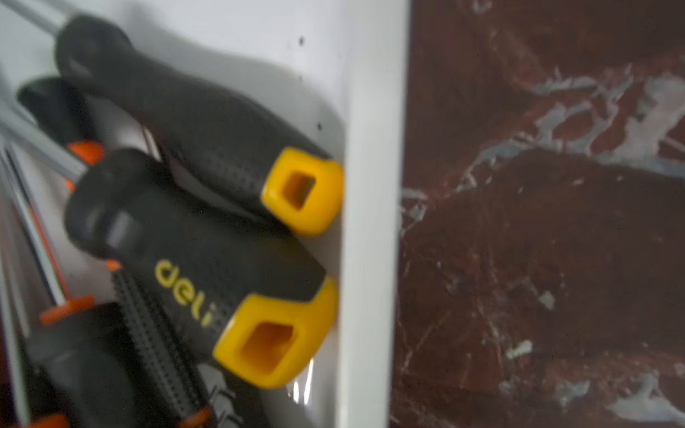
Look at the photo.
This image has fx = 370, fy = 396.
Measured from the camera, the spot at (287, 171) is 9 centimetres away.
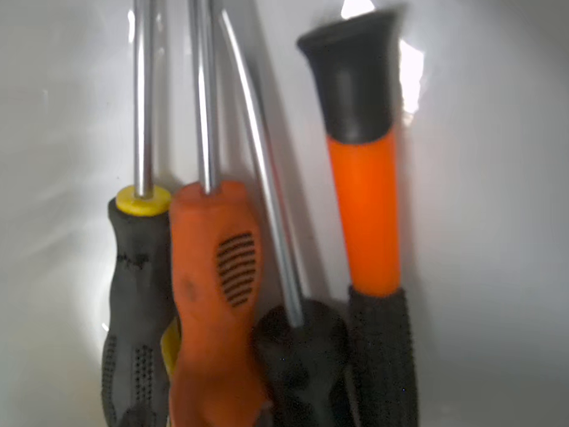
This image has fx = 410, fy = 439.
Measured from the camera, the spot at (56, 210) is 10 centimetres away.
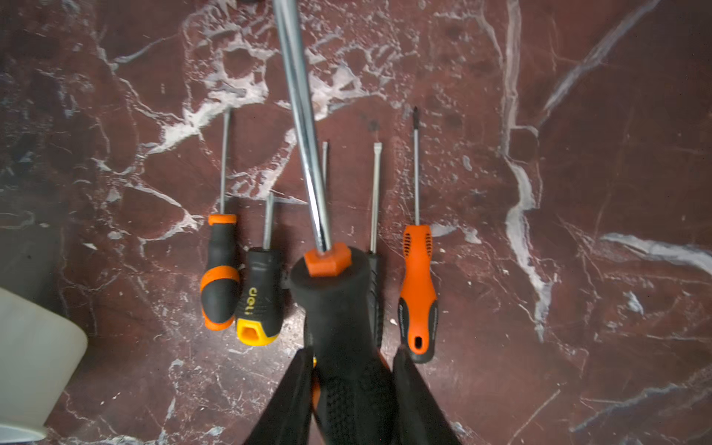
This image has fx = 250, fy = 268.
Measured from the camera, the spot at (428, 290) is 16 centimetres away.
